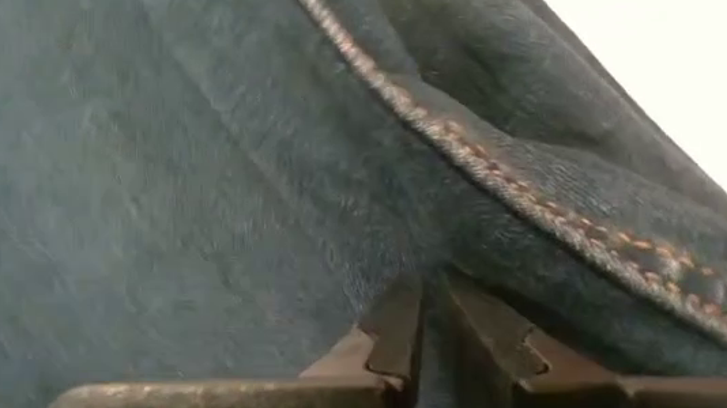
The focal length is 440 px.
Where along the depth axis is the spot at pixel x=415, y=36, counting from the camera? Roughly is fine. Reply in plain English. From the viewpoint of this photo, the spot at pixel x=415, y=36 is 12 cm away.
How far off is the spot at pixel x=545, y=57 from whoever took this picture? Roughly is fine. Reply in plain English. In camera coordinates, the spot at pixel x=545, y=57 has a depth of 11 cm.
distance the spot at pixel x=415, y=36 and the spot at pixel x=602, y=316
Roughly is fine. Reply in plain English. The actual distance between the spot at pixel x=415, y=36 and the spot at pixel x=602, y=316 is close to 8 cm.
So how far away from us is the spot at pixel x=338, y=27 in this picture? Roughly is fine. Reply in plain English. The spot at pixel x=338, y=27 sits 11 cm from the camera.
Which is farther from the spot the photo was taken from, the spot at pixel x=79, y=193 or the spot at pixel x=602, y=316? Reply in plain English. Measured from the camera, the farther of the spot at pixel x=79, y=193 and the spot at pixel x=602, y=316 is the spot at pixel x=79, y=193.
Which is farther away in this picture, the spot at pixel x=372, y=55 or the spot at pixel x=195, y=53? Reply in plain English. Checking the spot at pixel x=372, y=55 against the spot at pixel x=195, y=53, the farther from the camera turns out to be the spot at pixel x=195, y=53.
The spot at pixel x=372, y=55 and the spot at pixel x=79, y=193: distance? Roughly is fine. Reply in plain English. distance from the spot at pixel x=372, y=55 to the spot at pixel x=79, y=193 is roughly 11 cm
